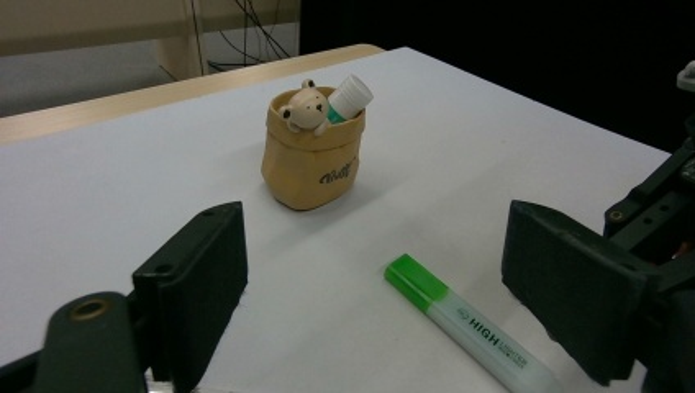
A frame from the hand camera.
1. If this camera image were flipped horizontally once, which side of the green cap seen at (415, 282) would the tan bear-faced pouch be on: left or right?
Right.
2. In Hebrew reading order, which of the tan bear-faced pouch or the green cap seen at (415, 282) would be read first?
The green cap.
